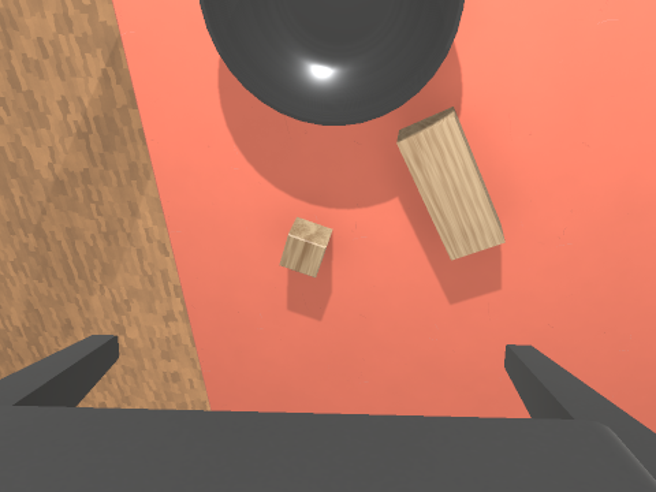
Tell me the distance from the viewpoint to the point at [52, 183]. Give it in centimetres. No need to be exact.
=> about 127 centimetres
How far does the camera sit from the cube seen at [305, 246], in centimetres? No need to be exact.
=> about 45 centimetres
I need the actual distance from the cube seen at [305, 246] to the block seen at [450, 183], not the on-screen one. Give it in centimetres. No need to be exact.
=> about 13 centimetres
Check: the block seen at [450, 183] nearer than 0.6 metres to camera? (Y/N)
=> Y
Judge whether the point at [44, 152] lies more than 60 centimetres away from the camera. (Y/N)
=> Y
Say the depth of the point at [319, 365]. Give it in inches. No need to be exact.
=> about 22 inches
